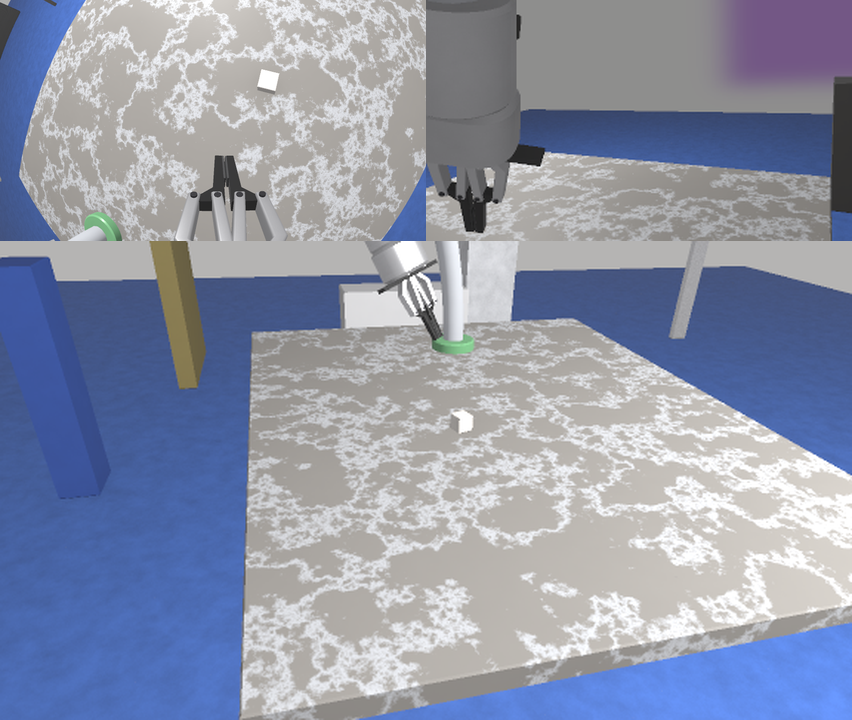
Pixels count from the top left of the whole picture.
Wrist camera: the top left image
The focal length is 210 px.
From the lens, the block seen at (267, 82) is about 254 millimeters away.
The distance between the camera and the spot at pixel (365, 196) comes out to 233 millimeters.
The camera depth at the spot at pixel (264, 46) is 281 millimeters.
